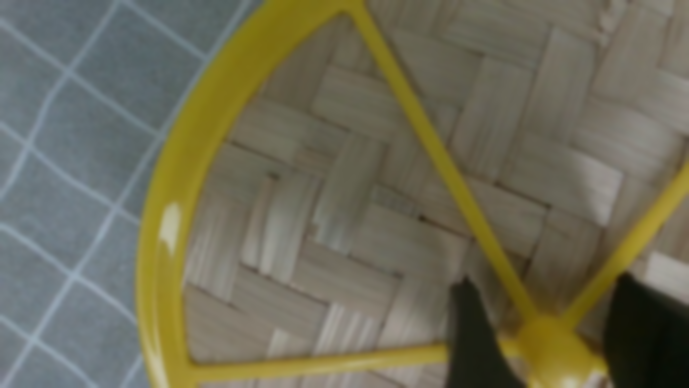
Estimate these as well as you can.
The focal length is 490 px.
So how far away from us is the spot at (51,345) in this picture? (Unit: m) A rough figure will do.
approx. 0.24 m

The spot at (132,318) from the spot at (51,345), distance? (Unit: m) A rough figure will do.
approx. 0.05 m

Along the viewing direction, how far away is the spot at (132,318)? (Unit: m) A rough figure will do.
approx. 0.24 m

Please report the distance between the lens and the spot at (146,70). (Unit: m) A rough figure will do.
approx. 0.23 m

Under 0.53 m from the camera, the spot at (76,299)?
yes

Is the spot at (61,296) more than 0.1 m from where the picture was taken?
yes

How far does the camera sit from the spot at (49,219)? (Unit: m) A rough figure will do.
approx. 0.24 m

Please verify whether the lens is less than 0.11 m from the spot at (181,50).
no

